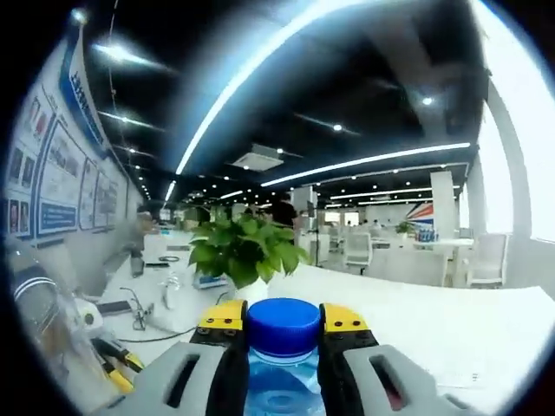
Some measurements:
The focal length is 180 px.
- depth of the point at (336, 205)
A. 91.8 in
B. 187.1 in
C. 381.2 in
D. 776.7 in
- B. 187.1 in
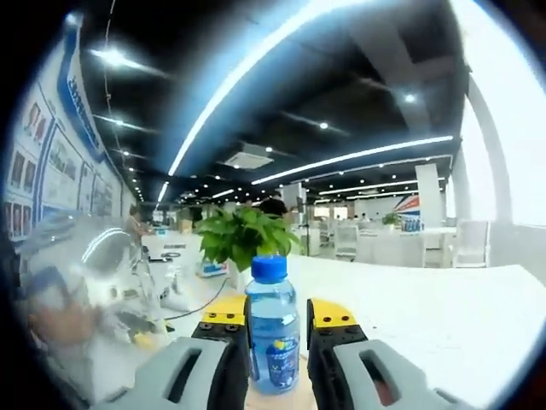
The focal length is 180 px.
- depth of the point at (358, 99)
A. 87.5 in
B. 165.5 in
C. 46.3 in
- A. 87.5 in
